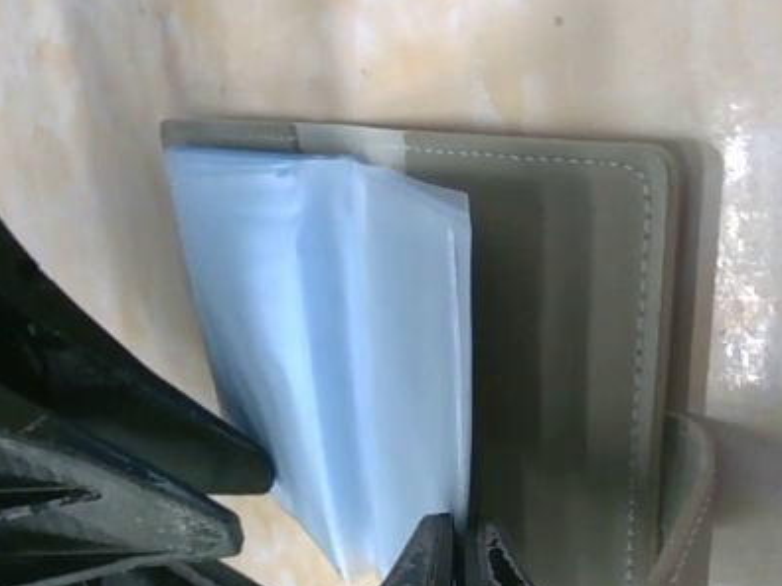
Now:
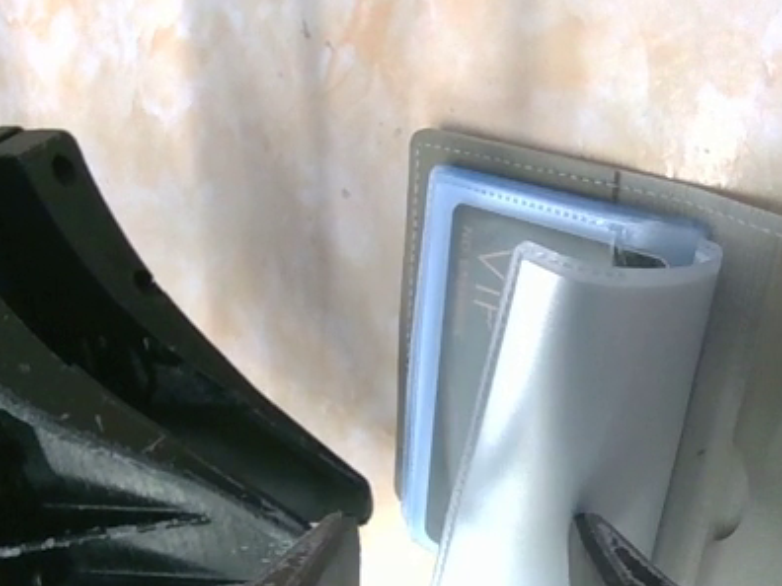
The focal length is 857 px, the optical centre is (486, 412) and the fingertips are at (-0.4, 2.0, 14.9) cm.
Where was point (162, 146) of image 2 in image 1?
[60, 157]
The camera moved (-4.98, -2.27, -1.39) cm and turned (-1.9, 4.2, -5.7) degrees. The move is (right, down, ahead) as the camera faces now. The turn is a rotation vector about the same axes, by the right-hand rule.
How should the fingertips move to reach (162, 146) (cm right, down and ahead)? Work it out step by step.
Match in image 1: (60, 157)
Lens distortion: small
Corrected for the turn = (60, 157) rotated by (1.9, -4.2, 5.7) degrees = (4, 68)
Shift in x = 4 - 162 = -158 px
Pixels from centre = 4 - 486 = -482 px
Depth = (focal length * move right - pixels from centre * move ahead) / shift = (857 * (-4.98) - (-482) * (-1.39)) / (-158) = (-4267.86 - 669.98) / (-158) = -4937.84 / (-158) = 31.3 cm
Right of the camera = (x - centre x) * depth / focal length = (162 - 486) * 31.3 / 857 = -11.8 cm
Down from the camera = (y - centre y) * depth / focal length = (146 - 412) * 31.3 / 857 = -9.7 cm
From the fingertips = (right, down, depth) - fingertips = (-11.8, -9.7, 31.3) - (-0.4, 2.0, 14.9) = (-11.4, -11.7, 16.4) cm
Between the fingers? no
